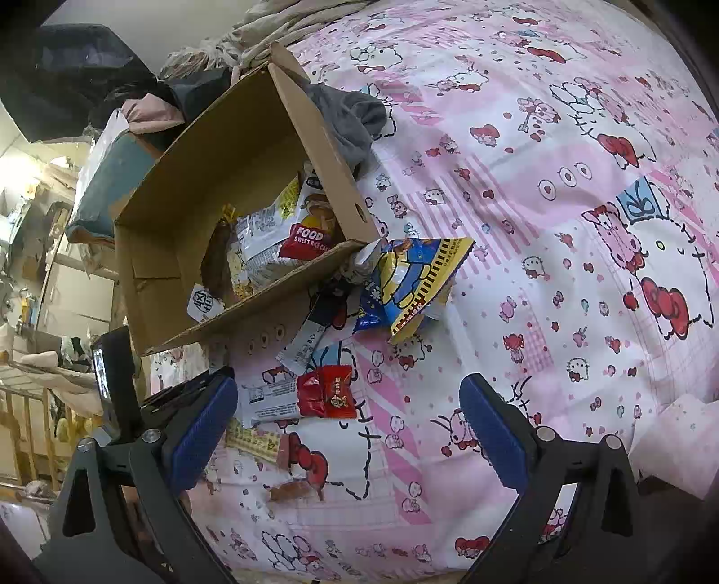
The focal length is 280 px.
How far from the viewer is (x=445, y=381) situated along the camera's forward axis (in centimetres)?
18.5

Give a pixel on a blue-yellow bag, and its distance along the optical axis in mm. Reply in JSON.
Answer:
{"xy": [414, 279], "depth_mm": 177}

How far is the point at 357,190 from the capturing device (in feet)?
0.766

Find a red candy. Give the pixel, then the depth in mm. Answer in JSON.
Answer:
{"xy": [330, 391], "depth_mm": 222}

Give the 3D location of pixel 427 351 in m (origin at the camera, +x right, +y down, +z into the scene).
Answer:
(0.059, 0.039, 0.199)

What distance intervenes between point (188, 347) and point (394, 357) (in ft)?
0.975

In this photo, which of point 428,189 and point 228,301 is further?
point 228,301

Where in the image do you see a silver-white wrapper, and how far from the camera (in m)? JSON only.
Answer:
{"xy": [269, 399], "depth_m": 0.243}

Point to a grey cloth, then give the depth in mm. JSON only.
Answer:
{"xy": [354, 121], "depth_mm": 257}

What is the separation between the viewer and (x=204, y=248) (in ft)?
1.062

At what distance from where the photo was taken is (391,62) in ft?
0.966

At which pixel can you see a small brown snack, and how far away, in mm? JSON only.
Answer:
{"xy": [292, 489], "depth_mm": 212}

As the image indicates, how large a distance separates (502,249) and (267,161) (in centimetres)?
26.0

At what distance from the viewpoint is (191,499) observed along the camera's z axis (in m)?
0.272

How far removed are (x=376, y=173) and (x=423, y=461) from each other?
0.268m

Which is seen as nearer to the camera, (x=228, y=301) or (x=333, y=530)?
(x=333, y=530)

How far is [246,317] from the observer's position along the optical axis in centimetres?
29.6

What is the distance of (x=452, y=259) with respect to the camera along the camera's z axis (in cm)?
15.3

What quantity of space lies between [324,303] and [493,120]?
24.4 cm

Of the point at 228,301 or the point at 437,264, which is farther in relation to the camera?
the point at 228,301

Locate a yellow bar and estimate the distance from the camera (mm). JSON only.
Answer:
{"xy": [252, 440], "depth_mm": 243}

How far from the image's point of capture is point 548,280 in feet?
0.522

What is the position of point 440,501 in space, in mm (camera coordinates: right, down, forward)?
(67, 148, 154)
